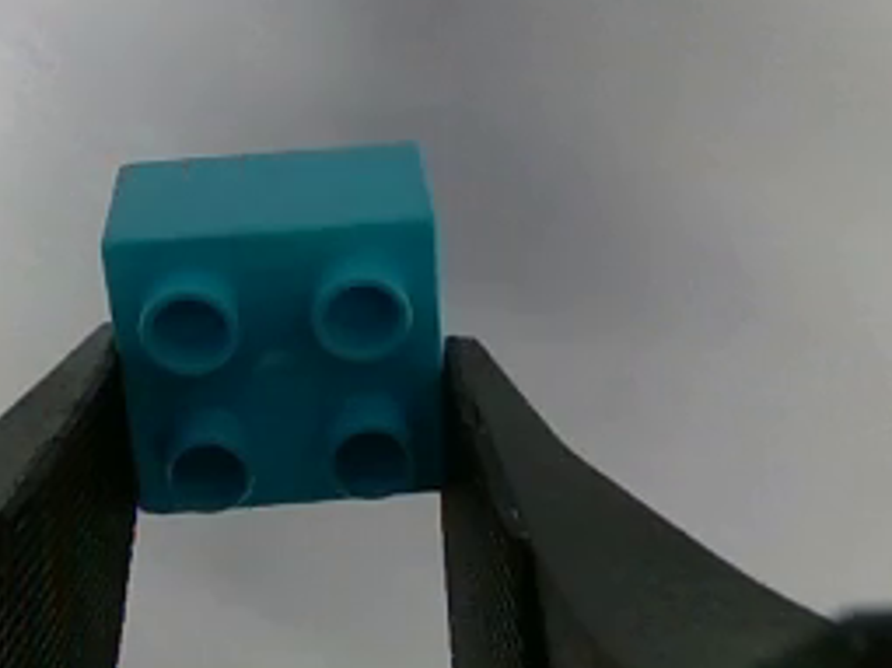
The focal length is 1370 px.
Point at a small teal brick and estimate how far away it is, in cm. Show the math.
Position in the image: (274, 295)
Edges: (263, 154), (287, 503)
Apparent span = sqrt((287 - 263)^2 + (503 - 154)^2) = 350 px
True span ≈ 3.4 cm
Distance = focal length * true span / apparent span = 1370 * 3.4 / 350 = 13.3 cm
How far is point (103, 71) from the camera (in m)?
0.20
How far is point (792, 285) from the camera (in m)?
0.23
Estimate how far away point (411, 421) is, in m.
0.13
